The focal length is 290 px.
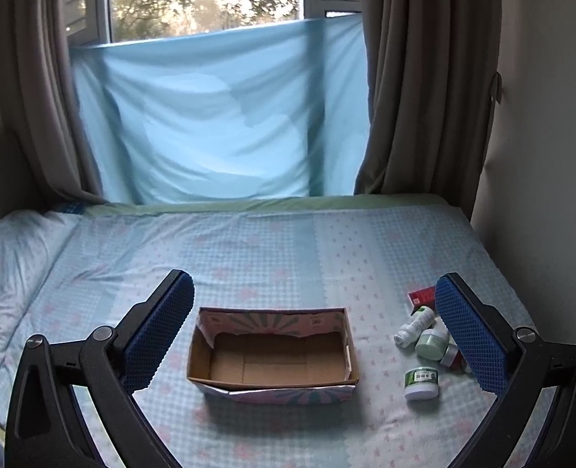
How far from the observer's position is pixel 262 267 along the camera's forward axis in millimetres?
800

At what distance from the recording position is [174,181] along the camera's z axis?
126.8 cm

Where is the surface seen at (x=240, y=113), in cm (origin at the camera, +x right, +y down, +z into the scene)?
(-19.4, -46.4, 104.1)

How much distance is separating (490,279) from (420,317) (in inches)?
11.25

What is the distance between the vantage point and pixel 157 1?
760 millimetres

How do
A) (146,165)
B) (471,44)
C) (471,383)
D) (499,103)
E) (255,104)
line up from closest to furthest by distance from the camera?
(471,383), (471,44), (499,103), (255,104), (146,165)

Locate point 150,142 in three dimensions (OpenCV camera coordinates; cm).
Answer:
(-62.4, -38.2, 112.8)

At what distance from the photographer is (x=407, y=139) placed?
865mm

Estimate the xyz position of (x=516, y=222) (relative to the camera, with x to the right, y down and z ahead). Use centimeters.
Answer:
(76.1, -0.9, 74.0)

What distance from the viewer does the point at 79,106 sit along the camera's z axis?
3.041 feet

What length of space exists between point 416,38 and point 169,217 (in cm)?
101.3

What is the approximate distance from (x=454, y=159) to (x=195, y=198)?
1.153 metres

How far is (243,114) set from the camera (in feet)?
3.426

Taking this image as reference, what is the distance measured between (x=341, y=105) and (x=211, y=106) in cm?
51.5

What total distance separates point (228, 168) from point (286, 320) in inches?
32.38

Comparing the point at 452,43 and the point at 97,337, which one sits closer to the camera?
the point at 97,337

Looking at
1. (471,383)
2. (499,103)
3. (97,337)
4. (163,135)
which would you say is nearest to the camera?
(97,337)

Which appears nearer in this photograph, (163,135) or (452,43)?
(452,43)

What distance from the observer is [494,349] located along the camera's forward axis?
0.063 m

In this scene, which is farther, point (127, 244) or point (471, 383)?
point (127, 244)

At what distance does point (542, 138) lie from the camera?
558 millimetres

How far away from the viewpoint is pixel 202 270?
0.798 metres

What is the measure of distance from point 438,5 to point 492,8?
20.8 centimetres
